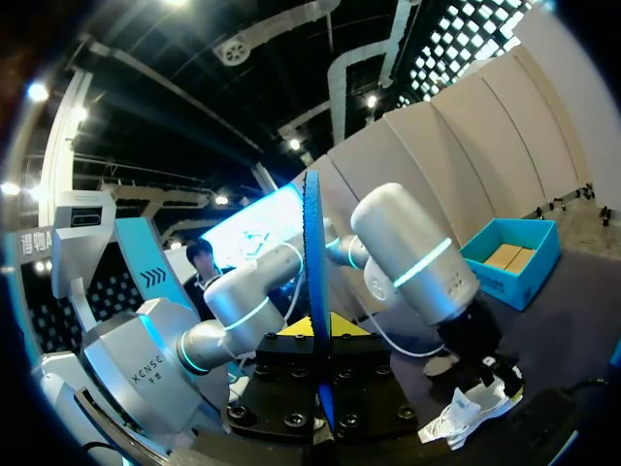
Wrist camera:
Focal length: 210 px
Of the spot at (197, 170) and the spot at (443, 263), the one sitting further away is the spot at (197, 170).
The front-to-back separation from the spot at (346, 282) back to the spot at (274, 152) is 3.31 m.
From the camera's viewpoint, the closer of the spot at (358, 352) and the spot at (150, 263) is the spot at (358, 352).
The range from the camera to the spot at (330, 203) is 2.04 m.
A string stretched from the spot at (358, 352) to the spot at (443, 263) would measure 0.18 m.
